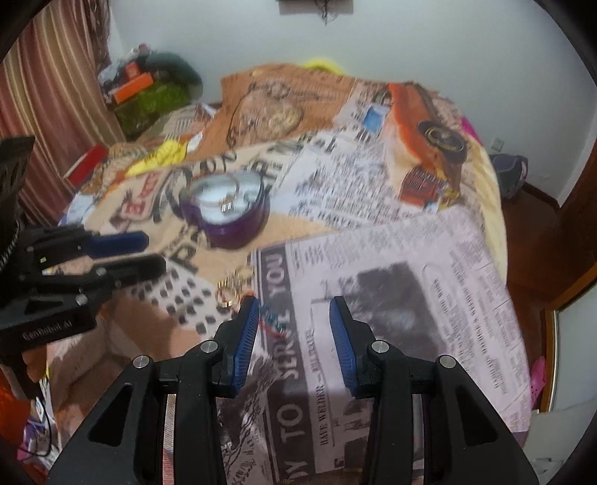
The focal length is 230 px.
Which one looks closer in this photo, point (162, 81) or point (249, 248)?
point (249, 248)

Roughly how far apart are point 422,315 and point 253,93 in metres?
0.628

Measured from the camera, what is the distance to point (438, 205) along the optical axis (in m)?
0.240

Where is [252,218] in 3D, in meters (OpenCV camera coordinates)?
(-0.037, -0.027, 0.222)

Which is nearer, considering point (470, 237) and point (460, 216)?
point (470, 237)

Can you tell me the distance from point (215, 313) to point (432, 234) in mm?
226

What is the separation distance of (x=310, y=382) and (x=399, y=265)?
0.429 feet

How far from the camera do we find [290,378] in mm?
128

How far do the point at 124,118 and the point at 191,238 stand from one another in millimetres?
1742

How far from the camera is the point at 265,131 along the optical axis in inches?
20.39

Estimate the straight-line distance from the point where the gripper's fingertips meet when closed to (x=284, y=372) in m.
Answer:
0.046

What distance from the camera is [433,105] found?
0.466 meters

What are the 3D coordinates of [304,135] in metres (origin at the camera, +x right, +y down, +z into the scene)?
(0.024, -0.197, 0.375)

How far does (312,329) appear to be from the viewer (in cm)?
16.7

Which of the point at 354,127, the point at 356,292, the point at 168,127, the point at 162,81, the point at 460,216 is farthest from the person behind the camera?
the point at 162,81

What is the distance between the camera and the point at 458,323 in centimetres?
15.0

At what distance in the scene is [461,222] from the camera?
22.1 centimetres

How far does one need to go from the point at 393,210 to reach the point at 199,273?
21.7 centimetres

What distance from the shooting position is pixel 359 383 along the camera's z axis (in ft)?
0.212

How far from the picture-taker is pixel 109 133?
120.7 cm

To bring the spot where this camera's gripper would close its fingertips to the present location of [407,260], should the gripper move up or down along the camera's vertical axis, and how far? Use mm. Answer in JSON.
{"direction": "up", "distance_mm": 23}

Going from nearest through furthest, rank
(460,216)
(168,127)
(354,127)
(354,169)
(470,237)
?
1. (470,237)
2. (460,216)
3. (354,169)
4. (354,127)
5. (168,127)

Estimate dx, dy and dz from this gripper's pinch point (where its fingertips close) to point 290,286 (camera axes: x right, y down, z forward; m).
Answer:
(-0.001, -0.003, 0.063)

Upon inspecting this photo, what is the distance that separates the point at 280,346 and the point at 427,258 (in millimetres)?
157

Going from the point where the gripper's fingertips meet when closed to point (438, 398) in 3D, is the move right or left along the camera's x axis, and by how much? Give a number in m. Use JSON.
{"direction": "right", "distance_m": 0.047}

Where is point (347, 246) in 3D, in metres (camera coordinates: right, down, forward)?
(0.055, 0.000, 0.216)

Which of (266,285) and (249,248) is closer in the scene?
(266,285)
